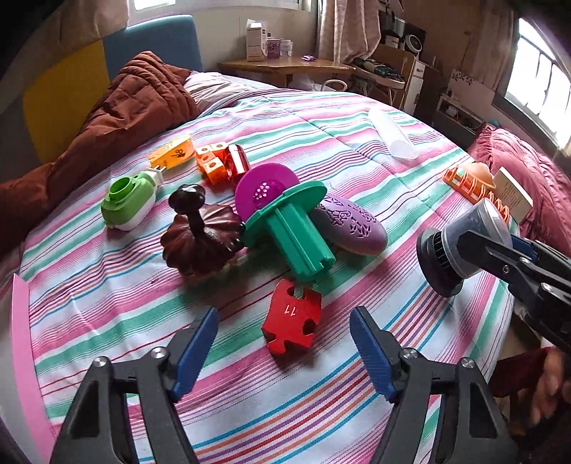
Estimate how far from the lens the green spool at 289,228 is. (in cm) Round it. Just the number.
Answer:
14
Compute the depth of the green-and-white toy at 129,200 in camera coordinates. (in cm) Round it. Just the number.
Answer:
17
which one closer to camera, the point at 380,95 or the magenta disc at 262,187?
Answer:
magenta disc at 262,187
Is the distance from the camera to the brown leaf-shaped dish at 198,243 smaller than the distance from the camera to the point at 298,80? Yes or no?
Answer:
Yes.
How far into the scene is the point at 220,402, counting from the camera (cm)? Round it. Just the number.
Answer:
11
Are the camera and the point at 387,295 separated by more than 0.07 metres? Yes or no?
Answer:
Yes.
